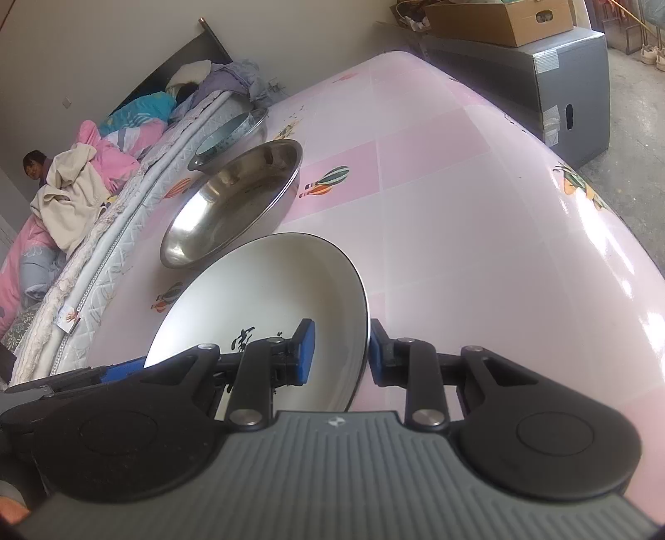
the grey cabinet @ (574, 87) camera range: 54.0 cm
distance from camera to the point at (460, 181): 22.3 cm
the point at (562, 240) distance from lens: 15.0 cm
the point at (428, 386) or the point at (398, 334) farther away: the point at (398, 334)
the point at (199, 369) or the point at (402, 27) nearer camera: the point at (199, 369)
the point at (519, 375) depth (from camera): 6.7 cm
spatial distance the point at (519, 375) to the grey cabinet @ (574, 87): 87.4 cm
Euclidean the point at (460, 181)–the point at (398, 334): 13.0 cm
